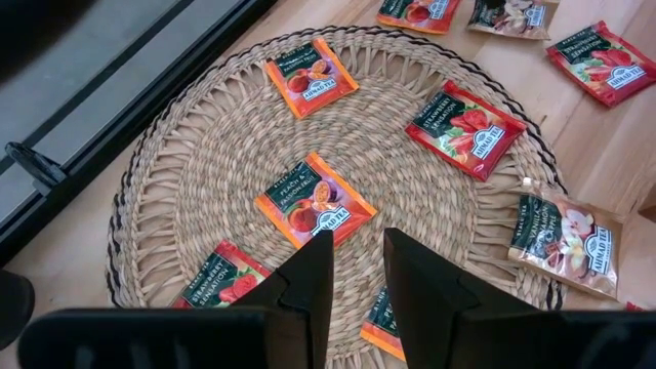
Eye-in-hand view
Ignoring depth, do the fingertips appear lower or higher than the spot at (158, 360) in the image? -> Higher.
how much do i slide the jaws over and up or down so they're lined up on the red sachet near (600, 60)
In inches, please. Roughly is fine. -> Right by 9 inches, up by 2 inches.
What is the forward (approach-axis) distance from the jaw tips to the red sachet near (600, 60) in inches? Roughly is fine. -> 8 inches.
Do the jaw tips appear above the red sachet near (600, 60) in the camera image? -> No.
